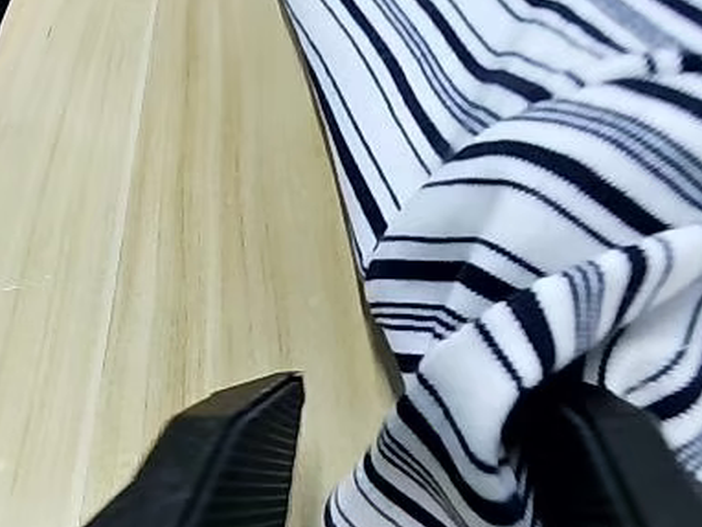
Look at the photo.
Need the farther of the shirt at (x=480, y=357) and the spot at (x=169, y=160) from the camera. My answer is the spot at (x=169, y=160).
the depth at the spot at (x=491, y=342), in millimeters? Maybe 71 mm.
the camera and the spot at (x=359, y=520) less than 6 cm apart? No.
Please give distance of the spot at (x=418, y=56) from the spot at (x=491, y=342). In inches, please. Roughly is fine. They're about 4 in apart.
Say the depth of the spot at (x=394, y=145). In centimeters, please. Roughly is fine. Depth: 14 cm.
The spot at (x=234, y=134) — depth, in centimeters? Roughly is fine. Somewhere near 18 cm.
